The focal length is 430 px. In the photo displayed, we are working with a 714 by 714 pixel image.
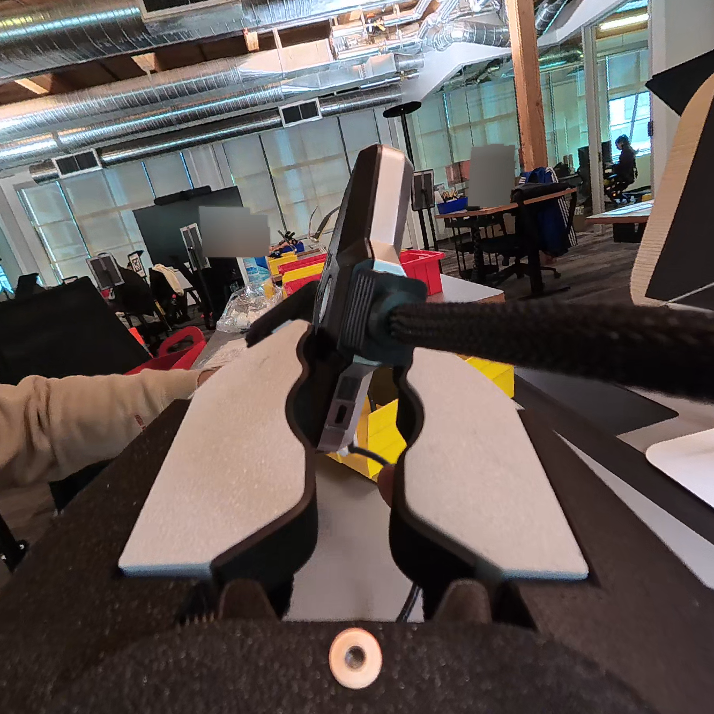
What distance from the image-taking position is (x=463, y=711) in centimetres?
4.6

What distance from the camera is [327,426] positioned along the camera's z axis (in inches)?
5.42

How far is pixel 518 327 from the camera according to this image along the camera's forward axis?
63 mm

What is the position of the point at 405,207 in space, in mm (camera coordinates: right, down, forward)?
(14, -45, 128)

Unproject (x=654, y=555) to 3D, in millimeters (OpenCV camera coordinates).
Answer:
(45, 30, 65)

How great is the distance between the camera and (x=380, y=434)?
0.49 meters

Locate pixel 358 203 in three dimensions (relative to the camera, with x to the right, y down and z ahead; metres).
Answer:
(0.001, -0.045, 0.125)

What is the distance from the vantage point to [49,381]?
1.735 feet

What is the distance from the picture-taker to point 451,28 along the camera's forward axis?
15.919 ft

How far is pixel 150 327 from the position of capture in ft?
15.18

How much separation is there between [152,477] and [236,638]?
0.04m

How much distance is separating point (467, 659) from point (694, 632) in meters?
0.03

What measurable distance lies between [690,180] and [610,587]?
1.597ft

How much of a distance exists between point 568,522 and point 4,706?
0.08 m

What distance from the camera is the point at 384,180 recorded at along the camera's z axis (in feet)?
0.41

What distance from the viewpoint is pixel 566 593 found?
6.1 centimetres

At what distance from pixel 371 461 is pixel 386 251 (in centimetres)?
40.3
